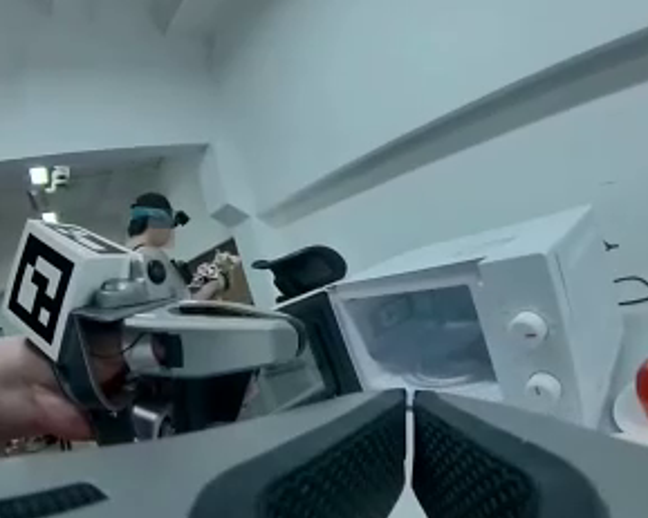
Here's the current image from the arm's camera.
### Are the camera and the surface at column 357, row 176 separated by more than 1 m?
Yes

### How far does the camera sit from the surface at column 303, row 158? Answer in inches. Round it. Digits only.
83

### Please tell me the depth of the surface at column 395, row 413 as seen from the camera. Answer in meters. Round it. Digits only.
0.10

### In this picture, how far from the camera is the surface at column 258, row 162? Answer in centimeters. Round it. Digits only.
249

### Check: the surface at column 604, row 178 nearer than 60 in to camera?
Yes

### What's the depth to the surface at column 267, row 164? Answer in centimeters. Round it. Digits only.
242

